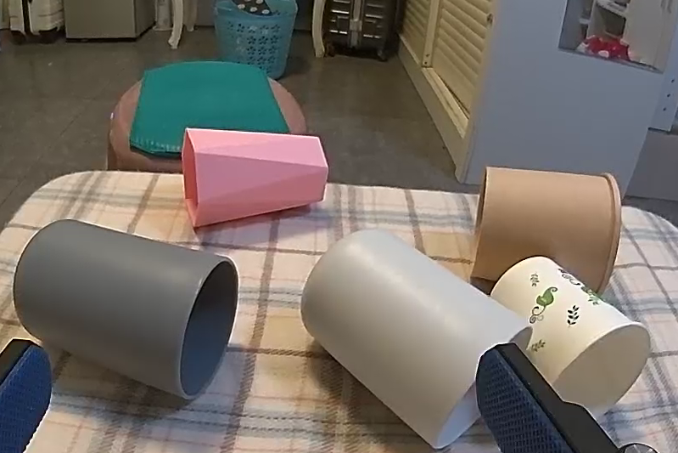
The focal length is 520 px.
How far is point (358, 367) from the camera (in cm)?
23.3
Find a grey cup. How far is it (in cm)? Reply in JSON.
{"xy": [142, 308], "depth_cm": 21.8}
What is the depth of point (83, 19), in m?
2.49
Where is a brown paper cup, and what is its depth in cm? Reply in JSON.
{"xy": [561, 216], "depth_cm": 26.9}
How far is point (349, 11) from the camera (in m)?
2.30
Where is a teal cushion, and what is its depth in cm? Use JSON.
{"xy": [193, 93], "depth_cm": 69.7}
